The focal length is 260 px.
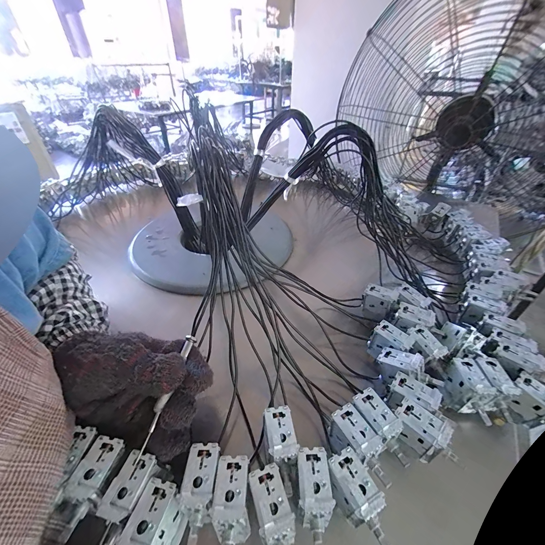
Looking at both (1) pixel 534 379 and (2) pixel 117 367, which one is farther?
(1) pixel 534 379

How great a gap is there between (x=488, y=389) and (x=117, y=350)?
1.086 ft

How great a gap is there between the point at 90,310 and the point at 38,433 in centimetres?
13.6

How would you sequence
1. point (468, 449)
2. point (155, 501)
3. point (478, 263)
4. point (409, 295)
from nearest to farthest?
point (155, 501), point (409, 295), point (478, 263), point (468, 449)

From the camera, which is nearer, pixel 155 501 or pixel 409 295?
pixel 155 501

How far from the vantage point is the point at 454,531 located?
0.452 metres

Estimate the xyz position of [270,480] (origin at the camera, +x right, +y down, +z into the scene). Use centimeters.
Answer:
(-0.2, 14.9, 18.5)

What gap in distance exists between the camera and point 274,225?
0.544m

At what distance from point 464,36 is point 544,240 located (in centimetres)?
75.4

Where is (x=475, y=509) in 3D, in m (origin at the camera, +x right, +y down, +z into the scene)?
(0.353, 0.413, 0.451)

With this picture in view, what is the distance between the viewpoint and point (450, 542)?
44.8 centimetres

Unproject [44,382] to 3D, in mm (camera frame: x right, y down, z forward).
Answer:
(-158, 76, 179)

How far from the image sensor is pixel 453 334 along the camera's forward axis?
29.3cm

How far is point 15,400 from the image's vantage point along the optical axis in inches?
6.21

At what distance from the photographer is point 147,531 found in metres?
0.163

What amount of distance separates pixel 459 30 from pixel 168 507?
1.177m

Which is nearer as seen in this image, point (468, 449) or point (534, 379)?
point (534, 379)

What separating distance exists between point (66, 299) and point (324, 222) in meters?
0.575

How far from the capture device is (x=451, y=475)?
0.486 meters

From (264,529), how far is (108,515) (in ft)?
0.334

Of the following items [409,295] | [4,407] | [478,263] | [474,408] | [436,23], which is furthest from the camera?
[436,23]

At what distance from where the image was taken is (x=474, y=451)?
47.9 centimetres

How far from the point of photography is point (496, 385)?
0.243 m
